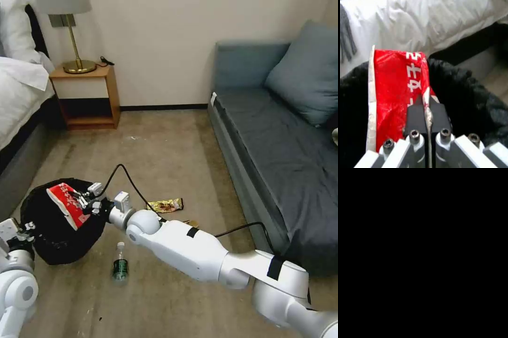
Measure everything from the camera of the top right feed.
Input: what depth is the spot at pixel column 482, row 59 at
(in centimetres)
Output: Depth: 103.5 cm.
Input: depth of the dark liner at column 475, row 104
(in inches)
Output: Around 6.4 in.
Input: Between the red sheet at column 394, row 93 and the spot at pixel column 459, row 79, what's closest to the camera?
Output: The red sheet at column 394, row 93 is closer.
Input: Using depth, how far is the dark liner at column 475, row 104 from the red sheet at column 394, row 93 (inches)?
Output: Straight line: 3.7 in.
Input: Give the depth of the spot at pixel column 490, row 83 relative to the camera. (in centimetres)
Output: Approximately 102.8 cm.
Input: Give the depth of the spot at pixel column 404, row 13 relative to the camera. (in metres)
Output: I'd estimate 0.587 m.
